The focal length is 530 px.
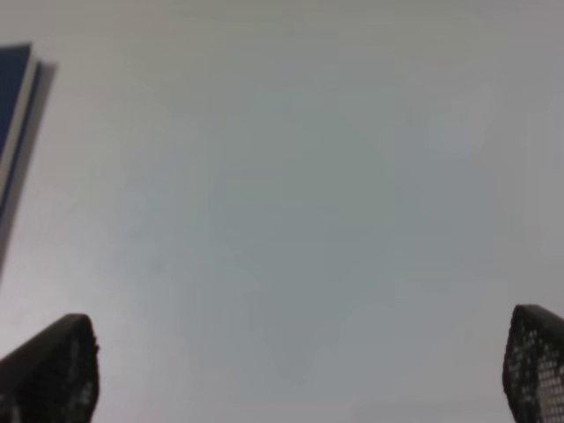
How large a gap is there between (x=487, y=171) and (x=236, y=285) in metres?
0.191

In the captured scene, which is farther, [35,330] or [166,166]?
[166,166]

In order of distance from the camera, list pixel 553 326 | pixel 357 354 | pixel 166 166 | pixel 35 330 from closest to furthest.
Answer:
1. pixel 553 326
2. pixel 357 354
3. pixel 35 330
4. pixel 166 166

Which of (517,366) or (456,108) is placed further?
(456,108)

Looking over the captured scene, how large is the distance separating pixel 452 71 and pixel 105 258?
11.55 inches

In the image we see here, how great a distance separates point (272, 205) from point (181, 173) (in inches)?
2.92

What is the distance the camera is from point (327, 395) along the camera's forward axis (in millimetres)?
316

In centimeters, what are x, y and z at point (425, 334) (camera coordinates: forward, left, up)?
(32.6, -8.8, -7.3)

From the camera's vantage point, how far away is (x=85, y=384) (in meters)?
0.113

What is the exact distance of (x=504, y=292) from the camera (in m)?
0.333

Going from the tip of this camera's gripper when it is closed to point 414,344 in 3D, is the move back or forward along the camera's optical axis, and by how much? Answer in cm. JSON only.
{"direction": "forward", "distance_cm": 20.4}

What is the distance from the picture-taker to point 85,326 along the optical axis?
113 mm

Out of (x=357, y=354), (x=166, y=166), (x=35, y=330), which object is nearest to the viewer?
(x=357, y=354)

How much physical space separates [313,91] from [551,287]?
0.218 m

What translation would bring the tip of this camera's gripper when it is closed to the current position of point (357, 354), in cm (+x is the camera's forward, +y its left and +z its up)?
(20.4, -4.2, -5.4)

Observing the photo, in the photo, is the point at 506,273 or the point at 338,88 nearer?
the point at 506,273

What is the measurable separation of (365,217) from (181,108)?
0.557ft

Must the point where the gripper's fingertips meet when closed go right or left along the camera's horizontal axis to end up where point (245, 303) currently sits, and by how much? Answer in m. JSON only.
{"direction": "left", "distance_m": 0.027}

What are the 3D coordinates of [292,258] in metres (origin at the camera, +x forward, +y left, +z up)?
(0.356, -0.008, -0.029)

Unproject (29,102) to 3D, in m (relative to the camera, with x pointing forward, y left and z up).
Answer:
(0.434, 0.203, 0.091)

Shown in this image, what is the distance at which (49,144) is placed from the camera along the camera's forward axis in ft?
1.362

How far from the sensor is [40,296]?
1.184ft

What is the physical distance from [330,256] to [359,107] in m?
0.124

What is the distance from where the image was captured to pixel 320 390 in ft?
1.041

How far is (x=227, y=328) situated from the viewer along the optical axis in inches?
13.32

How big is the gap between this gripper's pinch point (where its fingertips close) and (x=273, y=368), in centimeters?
21.5

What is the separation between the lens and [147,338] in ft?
1.117
